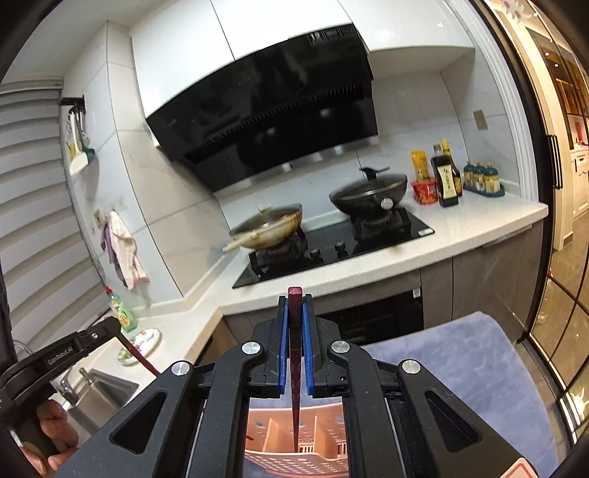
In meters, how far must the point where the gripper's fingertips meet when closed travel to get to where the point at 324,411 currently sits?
0.180

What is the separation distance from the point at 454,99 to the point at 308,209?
1.054m

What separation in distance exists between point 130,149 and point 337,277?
0.871 meters

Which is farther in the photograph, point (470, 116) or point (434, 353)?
point (470, 116)

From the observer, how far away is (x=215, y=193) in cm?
114.5

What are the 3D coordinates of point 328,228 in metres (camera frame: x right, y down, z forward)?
(0.156, -0.093, 1.098)

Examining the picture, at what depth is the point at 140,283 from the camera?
2.572 ft

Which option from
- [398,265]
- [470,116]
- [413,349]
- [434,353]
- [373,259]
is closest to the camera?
[434,353]

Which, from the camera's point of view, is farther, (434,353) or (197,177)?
(197,177)

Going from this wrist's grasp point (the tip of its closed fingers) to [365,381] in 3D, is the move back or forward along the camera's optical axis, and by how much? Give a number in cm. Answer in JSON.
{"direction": "back", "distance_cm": 7.0}

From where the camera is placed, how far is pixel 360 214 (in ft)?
2.664

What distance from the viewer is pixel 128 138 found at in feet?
2.035

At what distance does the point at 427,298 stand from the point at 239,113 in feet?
3.066

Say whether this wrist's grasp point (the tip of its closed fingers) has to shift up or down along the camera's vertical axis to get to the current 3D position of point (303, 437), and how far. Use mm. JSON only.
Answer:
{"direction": "down", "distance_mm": 239}

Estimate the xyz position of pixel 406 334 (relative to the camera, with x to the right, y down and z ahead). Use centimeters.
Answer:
(39.9, 31.3, 71.0)

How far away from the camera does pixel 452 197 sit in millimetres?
778

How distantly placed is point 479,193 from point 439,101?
54.2cm

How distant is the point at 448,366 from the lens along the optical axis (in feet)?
0.983

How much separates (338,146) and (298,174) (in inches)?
9.85

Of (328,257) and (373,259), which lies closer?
(373,259)

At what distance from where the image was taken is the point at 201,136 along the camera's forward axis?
0.783 metres

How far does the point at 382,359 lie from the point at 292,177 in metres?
0.953

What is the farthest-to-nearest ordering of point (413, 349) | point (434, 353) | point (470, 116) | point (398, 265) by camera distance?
point (470, 116), point (398, 265), point (413, 349), point (434, 353)

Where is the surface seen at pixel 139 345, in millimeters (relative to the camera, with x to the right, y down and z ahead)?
(-546, 343, 604)

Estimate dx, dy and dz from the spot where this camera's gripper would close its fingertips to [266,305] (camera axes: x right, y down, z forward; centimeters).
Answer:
(-9.5, 14.8, 57.7)

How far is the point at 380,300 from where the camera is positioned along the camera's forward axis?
66.9 centimetres

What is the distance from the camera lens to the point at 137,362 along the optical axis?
1.735 feet
